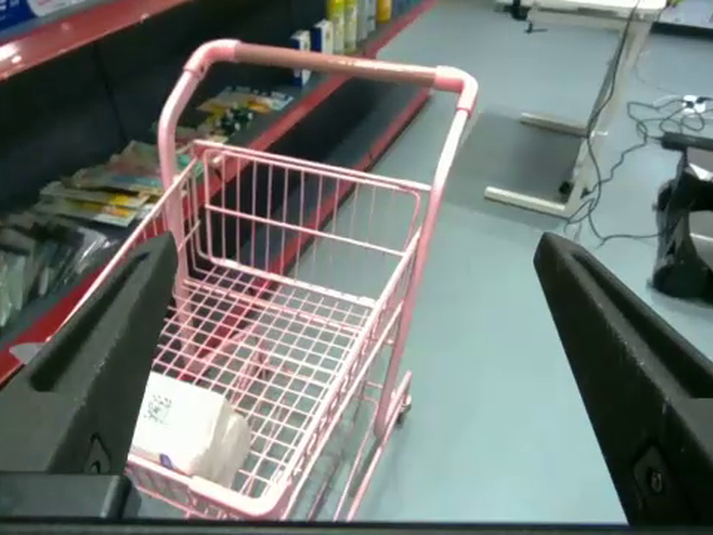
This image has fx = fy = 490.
What is the depth value of the surface at x=484, y=208? -> Approximately 6.2 ft
So is the surface at x=578, y=216 further from the camera than 4 ft, would you say? (Y/N) -> Y
What is the direct line distance between the surface at x=578, y=216 and the surface at x=441, y=242? -> Approximately 1.8 ft
What's the range from the camera to the surface at x=164, y=70? -> Approximately 4.0 ft
What's the depth of the surface at x=5, y=336 in this frame? -> Approximately 2.5 ft
Which object has the greater depth, the surface at x=318, y=138 or the surface at x=655, y=115? -> The surface at x=655, y=115
